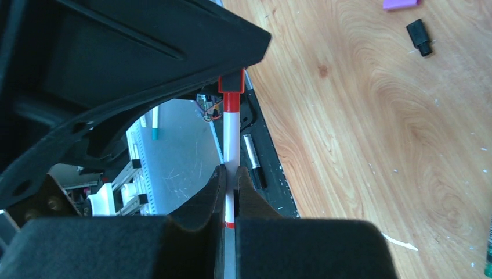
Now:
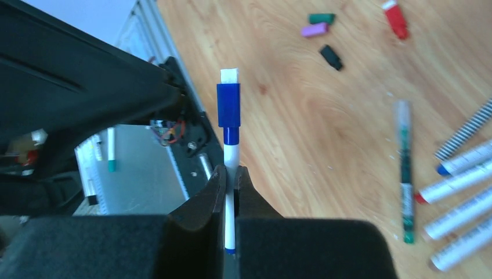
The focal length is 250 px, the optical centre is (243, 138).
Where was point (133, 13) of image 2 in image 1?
out of view
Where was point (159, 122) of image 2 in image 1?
[203, 96]
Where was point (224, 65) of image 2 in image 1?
[279, 39]
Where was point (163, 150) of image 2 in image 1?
[206, 125]
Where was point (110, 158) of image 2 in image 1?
[154, 126]
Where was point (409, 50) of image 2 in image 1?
out of view
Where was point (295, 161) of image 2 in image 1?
[351, 157]
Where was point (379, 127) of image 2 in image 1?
[473, 131]
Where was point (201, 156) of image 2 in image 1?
[245, 136]
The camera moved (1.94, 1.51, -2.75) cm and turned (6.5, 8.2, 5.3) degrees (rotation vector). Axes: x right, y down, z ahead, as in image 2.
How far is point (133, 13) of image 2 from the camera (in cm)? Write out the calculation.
Same point in image 1: out of view, so can't triangulate
Depth by eye ≈ 59.9 cm
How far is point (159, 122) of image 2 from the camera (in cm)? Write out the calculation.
Same point in image 1: (203, 96)
Lens distortion: small
Corrected for the turn = (203, 96) rotated by (-6.5, -8.2, -5.3) degrees = (163, 129)
Disparity in y = 129 − 122 = 7 px, too small to triangulate
Depth by eye ≈ 51.2 cm
